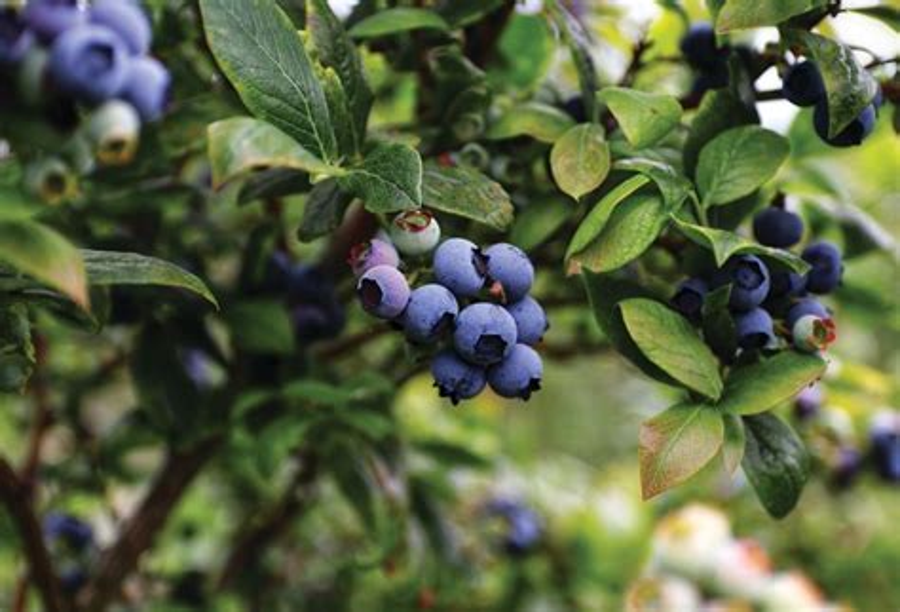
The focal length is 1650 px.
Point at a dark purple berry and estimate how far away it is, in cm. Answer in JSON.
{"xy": [485, 333], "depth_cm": 39.9}
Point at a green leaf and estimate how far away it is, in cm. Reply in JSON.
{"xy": [735, 246], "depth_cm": 40.8}
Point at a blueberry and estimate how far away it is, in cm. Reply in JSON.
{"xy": [90, 63], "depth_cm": 34.0}
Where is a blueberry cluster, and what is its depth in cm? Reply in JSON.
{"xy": [458, 306], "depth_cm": 40.8}
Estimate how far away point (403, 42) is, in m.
0.519
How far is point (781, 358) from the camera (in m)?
0.432
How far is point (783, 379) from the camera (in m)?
0.425
